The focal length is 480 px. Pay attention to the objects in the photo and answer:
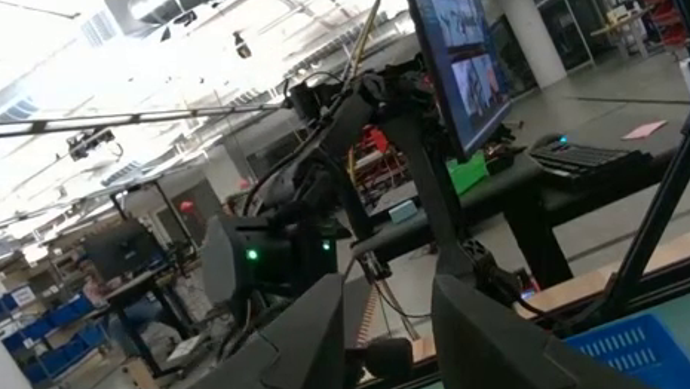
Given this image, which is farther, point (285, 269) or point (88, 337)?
point (88, 337)

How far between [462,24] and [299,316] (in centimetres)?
115.1

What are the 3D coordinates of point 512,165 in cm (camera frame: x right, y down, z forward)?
(38.5, -6.6, 110.4)

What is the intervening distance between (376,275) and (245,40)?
4.06 m

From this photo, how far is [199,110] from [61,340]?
2.56 m

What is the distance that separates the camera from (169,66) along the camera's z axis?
15.234 ft

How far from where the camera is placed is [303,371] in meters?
0.06

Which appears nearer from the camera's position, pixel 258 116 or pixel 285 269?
pixel 285 269

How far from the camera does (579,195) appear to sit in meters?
0.97

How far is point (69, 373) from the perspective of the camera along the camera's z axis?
449.5 cm

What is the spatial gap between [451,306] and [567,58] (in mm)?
5179

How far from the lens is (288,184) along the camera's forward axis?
0.47m

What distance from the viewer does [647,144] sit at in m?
0.98

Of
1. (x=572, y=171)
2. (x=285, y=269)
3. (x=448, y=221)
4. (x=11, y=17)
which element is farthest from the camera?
(x=11, y=17)

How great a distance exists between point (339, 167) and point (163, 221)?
473.6 centimetres

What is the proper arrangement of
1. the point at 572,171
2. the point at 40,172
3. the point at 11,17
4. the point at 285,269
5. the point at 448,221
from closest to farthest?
the point at 285,269 < the point at 448,221 < the point at 572,171 < the point at 11,17 < the point at 40,172

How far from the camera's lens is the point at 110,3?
346.2 cm

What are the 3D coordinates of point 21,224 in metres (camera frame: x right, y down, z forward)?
(-3.050, 0.288, 4.488)

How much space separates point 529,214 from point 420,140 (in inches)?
19.52

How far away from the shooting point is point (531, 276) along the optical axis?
41.44 inches

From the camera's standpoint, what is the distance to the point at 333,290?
9.5 centimetres

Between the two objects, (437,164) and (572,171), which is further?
(572,171)

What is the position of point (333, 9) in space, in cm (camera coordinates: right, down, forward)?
(-11.4, -178.6, 471.0)
